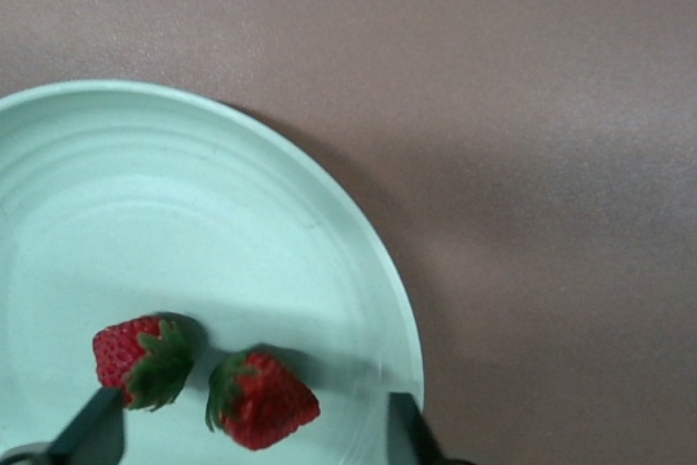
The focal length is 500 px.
Question: Which way must you shift to be aligned with the plate located at (80, 206): left or right?
Answer: Left.

Question: Give the lateral move that would center the gripper on the strawberry located at (259, 404). In cm, please.
Answer: Right 0.1 cm.

